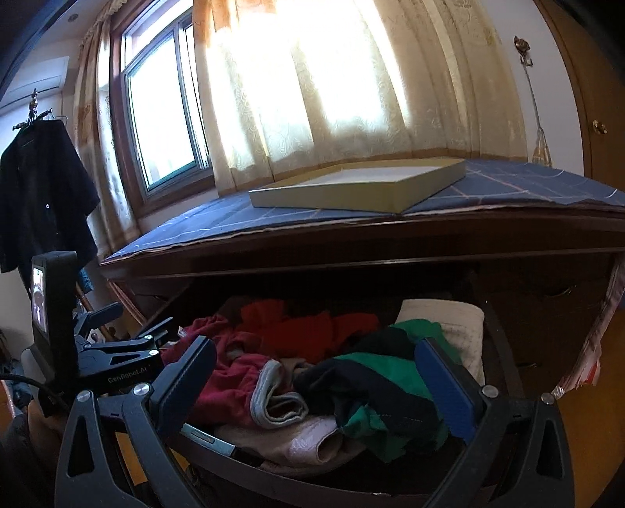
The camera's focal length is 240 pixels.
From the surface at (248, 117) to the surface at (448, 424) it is 92 cm.
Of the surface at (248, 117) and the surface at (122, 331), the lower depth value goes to the surface at (248, 117).
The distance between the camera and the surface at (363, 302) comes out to 36 cm.
